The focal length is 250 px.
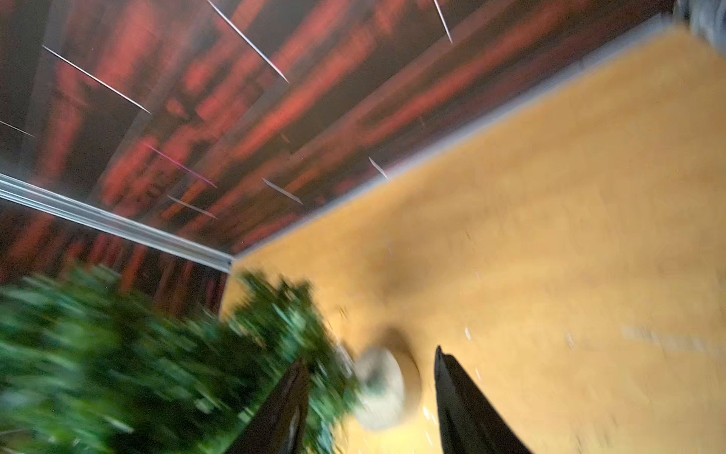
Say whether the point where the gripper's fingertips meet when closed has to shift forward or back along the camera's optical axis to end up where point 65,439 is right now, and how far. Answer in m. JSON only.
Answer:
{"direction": "forward", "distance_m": 0.031}

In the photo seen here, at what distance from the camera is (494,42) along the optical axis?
0.37 m

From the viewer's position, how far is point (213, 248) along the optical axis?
2.948ft

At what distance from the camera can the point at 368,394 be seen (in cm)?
33.2

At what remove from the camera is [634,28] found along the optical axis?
0.35 metres

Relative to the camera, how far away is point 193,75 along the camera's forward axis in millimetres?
403

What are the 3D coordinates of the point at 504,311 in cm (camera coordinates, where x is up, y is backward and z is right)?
(-10.2, -32.1, 17.3)

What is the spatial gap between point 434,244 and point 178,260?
33.20 inches

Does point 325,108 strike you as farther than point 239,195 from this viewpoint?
No

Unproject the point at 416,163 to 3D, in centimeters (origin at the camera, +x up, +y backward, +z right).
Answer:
(11.5, -50.8, 9.9)

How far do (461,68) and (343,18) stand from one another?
0.19m

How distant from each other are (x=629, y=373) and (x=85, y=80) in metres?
0.80

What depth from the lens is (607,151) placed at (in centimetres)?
31.8

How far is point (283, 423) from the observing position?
7.2 centimetres

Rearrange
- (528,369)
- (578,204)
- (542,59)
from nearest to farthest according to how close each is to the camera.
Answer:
(528,369), (578,204), (542,59)

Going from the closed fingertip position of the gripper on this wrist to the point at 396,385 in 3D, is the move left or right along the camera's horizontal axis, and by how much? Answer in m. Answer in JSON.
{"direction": "right", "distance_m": 0.036}

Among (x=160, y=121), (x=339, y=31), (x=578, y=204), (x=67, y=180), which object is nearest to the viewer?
(x=578, y=204)

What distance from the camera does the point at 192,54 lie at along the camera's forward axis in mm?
378

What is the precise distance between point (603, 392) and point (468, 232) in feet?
0.70

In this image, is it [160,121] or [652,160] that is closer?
[652,160]

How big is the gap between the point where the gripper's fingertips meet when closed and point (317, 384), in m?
0.12

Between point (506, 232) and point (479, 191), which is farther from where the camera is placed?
point (479, 191)

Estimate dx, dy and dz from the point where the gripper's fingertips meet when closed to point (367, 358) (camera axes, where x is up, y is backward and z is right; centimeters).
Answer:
(-12.2, -25.8, 0.0)

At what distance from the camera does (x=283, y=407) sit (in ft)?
0.24

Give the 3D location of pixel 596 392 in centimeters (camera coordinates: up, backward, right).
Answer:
(-15.2, -24.8, 22.4)

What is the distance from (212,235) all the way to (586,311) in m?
0.93

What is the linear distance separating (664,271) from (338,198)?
53.3cm
